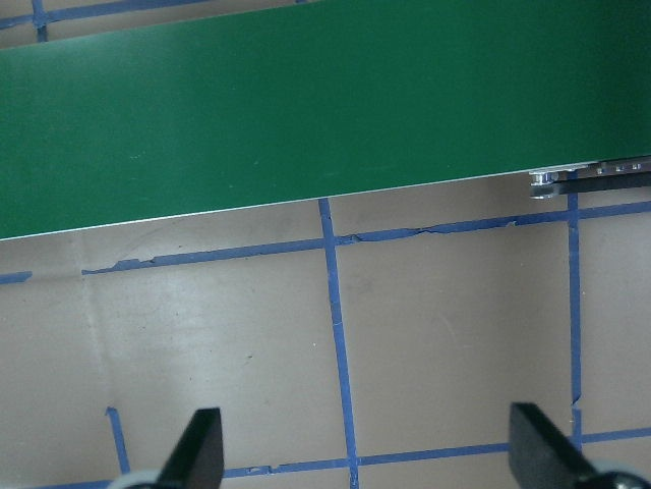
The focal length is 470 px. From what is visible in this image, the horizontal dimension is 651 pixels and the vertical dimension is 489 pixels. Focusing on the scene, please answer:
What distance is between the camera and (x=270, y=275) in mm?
472

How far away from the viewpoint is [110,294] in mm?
477

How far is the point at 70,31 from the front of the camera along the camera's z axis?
43.3 cm

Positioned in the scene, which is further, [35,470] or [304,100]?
[35,470]

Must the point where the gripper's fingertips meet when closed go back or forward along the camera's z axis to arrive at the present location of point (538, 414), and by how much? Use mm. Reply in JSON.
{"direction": "back", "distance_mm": 25}

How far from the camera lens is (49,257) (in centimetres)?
47.0

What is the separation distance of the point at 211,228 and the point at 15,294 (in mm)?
213

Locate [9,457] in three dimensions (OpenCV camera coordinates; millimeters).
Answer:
(-346, 232, 510)

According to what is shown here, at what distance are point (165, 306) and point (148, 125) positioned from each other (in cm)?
18.6

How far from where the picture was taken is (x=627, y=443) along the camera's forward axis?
50.0 centimetres

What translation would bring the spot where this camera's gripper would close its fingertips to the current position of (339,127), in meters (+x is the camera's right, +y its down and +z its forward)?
(-0.002, -0.151, 0.218)

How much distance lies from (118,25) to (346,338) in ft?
1.20

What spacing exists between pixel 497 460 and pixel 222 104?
45.2cm

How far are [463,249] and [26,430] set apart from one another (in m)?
0.50

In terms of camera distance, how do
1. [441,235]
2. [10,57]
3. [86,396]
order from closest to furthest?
[10,57]
[441,235]
[86,396]

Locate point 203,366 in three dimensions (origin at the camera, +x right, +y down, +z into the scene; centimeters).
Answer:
(-12.8, 12.6, 48.9)

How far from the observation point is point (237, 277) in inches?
18.61

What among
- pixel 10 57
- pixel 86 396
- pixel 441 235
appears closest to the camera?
pixel 10 57

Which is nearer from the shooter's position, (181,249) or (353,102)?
(353,102)

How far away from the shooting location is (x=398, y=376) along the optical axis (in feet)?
1.60

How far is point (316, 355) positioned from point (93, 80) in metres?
0.32

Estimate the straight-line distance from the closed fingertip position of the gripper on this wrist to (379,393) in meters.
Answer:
0.35

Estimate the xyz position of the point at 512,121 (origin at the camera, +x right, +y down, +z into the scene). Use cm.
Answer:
(14.7, -9.7, 37.6)

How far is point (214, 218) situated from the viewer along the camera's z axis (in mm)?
462

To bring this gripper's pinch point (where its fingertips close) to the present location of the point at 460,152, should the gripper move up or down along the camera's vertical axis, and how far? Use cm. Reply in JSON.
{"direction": "up", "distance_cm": 13.1}

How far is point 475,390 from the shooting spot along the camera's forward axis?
491 mm

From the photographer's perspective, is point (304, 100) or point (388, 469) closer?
point (304, 100)
